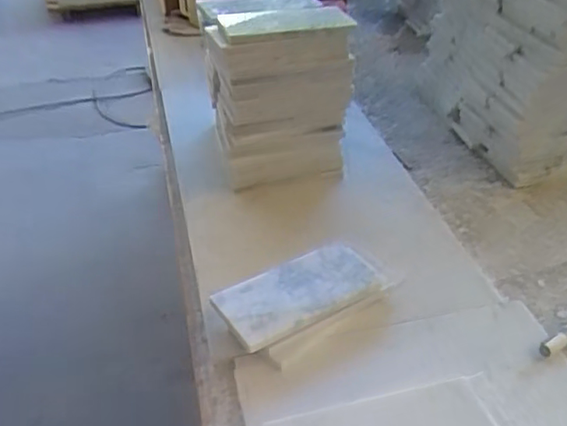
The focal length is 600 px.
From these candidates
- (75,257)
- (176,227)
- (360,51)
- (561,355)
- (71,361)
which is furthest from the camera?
(75,257)

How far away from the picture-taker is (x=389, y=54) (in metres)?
1.16

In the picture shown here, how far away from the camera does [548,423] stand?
480mm

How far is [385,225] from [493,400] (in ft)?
0.94

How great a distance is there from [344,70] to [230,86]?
0.470 feet

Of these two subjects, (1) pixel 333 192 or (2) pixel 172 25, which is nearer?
(1) pixel 333 192

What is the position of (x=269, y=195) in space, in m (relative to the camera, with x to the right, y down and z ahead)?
(-0.018, -0.022, 0.763)

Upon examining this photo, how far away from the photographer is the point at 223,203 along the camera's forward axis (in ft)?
2.36

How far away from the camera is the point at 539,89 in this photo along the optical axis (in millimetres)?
745

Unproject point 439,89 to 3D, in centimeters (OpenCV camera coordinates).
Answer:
(25.2, -20.0, 95.7)

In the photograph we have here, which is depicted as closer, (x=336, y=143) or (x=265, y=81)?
(x=265, y=81)

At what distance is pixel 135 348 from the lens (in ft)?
5.08

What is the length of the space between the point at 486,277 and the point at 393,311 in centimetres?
13.2

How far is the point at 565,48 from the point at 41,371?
1.35m

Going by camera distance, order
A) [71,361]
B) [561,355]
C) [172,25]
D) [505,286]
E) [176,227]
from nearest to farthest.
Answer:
1. [561,355]
2. [505,286]
3. [176,227]
4. [172,25]
5. [71,361]

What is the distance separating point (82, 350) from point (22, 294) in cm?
22.4

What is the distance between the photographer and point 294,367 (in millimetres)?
546

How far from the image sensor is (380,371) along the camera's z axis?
52.8cm

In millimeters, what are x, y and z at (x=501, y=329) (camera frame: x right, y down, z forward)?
(216, 116, 577)

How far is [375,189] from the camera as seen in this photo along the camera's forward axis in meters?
0.74

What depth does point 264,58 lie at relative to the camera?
666 mm

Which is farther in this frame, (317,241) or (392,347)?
(317,241)

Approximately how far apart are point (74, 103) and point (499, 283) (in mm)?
1675
